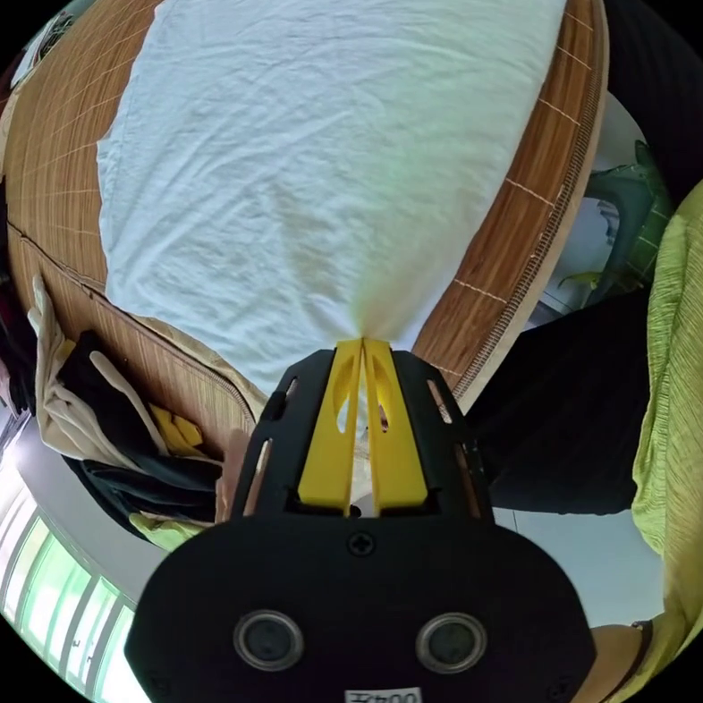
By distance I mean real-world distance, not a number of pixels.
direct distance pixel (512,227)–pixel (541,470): 26cm.
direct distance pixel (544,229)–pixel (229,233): 28cm.
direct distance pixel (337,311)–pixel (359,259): 5cm.
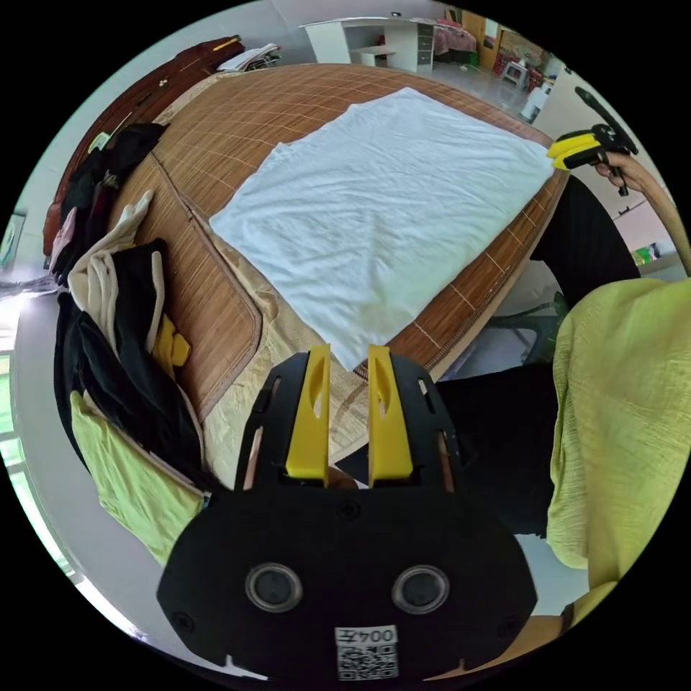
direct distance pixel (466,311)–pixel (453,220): 15cm.
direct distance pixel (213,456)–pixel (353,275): 44cm.
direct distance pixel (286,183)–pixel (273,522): 50cm.
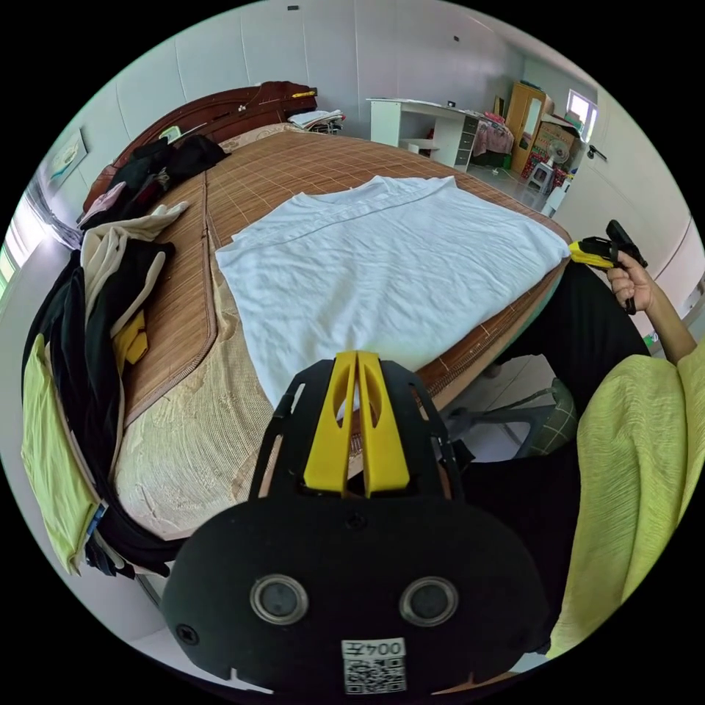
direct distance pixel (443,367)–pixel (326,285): 20cm.
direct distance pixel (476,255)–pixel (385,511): 40cm.
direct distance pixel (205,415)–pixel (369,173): 82cm.
